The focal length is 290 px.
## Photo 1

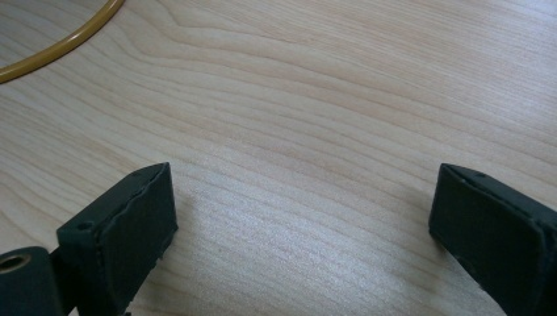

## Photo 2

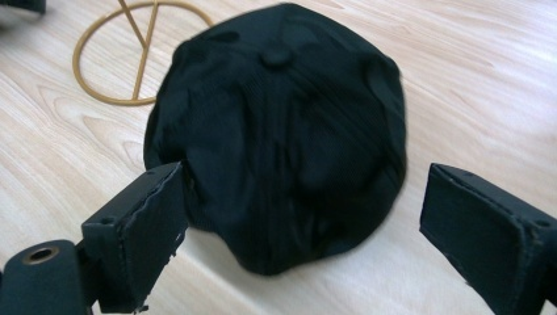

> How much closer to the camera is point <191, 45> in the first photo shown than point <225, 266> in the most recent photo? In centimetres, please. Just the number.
8.0
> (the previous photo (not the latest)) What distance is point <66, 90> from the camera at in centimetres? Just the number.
13.1
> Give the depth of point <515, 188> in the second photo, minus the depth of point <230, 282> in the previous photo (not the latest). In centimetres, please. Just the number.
14.9
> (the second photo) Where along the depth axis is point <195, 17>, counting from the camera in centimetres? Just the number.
35.0
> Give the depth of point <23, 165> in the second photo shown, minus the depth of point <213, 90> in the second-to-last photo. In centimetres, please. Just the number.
13.7
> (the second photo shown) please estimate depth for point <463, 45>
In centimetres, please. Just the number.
32.0
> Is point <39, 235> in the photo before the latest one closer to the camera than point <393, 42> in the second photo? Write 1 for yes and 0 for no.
1
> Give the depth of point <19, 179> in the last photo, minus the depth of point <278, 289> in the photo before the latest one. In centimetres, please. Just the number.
16.7
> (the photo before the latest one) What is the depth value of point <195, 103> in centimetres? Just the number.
12.7
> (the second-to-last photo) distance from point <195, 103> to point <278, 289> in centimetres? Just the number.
8.4
